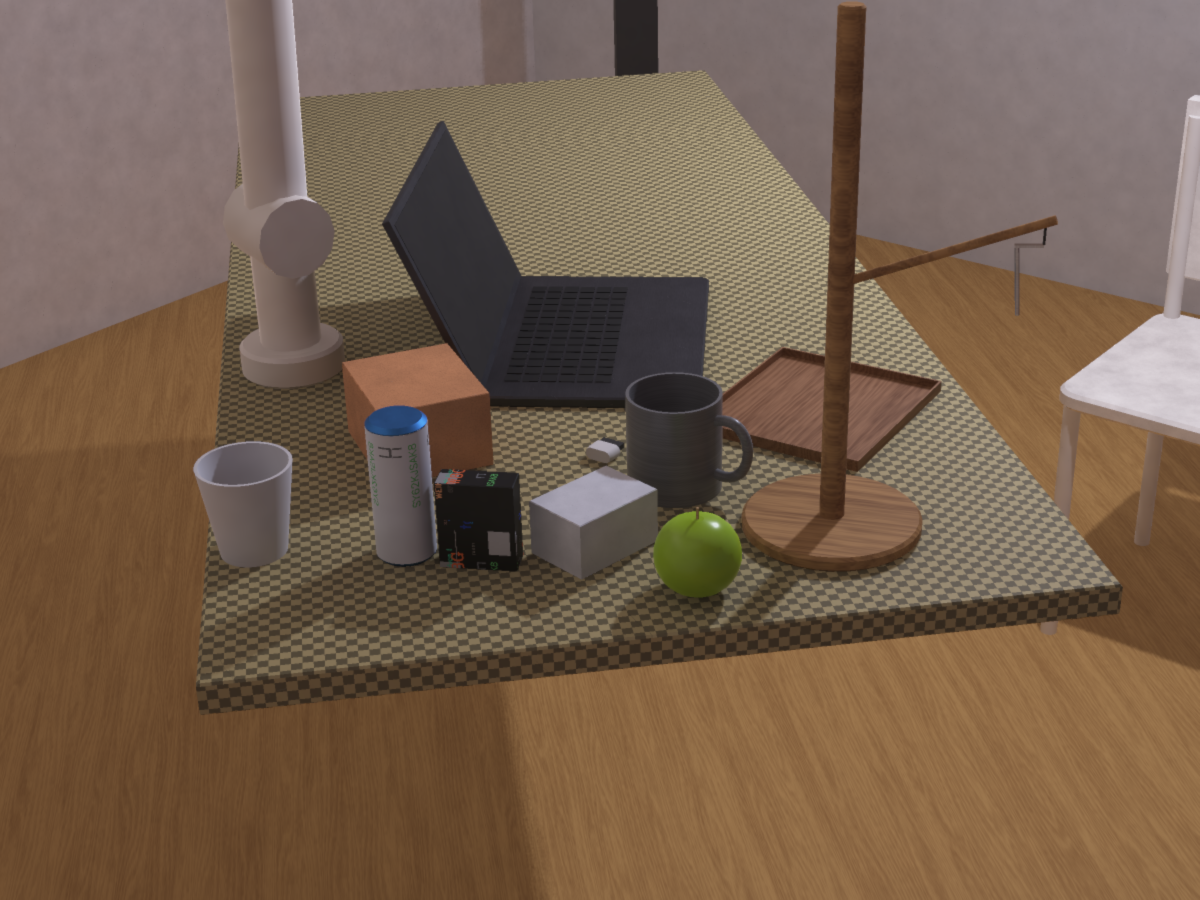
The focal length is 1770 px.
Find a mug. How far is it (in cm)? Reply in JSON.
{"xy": [680, 438], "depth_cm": 159.2}
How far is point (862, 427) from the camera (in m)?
1.755
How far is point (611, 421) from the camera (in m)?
1.788
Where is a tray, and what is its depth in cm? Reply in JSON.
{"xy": [796, 406], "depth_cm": 180.1}
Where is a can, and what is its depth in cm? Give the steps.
Location: (401, 485)
Edges: (394, 406), (408, 566)
Span in pixels = sqrt((408 - 394)^2 + (566 - 406)^2) = 161 px
Actual span ≈ 14.0 cm
Distance from the camera = focal length * actual span / span in pixels = 1770 * 14.0 / 161 = 153.9 cm
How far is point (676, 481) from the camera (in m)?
1.611
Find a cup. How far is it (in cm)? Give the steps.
Location: (250, 507)
Edges: (243, 442), (243, 566)
Span in pixels = 566 - 442 = 124 px
Actual span ≈ 11.2 cm
Distance from the camera = focal length * actual span / span in pixels = 1770 * 11.2 / 124 = 159.9 cm
